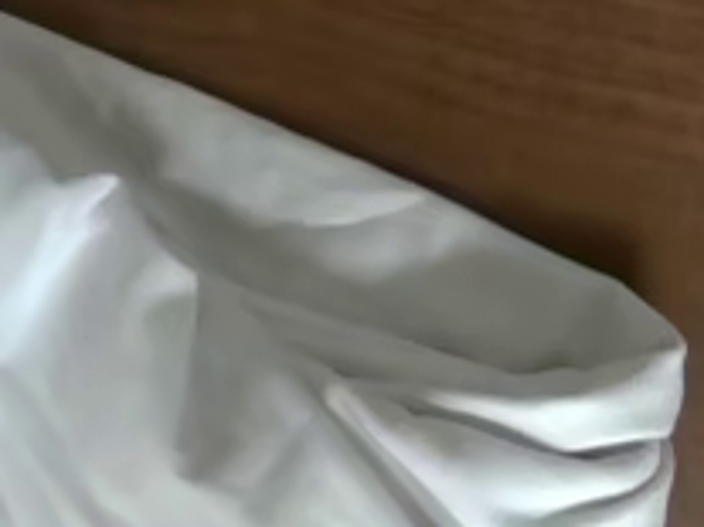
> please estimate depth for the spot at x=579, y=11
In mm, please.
Approx. 253 millimeters
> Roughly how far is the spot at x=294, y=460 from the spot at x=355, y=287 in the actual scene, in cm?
Approx. 4.5 centimeters
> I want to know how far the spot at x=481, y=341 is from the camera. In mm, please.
Approx. 260 millimeters
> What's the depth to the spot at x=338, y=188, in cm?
Approx. 26.6 centimeters
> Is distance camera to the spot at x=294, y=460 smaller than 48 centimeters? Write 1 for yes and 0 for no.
1
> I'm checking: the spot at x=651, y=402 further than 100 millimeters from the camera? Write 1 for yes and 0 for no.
1
